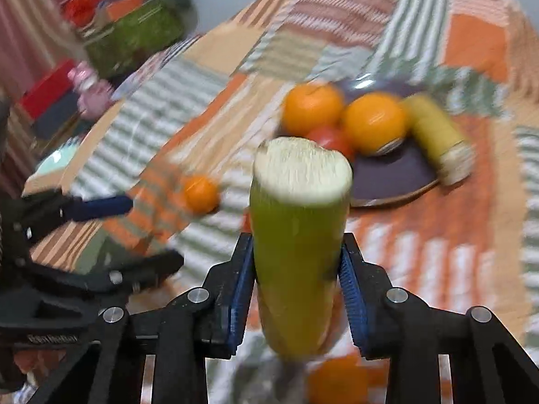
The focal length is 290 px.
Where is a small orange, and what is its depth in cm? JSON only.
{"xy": [200, 188], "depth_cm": 26.0}
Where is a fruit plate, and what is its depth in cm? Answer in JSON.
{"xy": [393, 178], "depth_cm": 24.3}
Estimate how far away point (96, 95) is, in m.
0.784
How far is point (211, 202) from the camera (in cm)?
26.3
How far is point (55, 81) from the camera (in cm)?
70.8
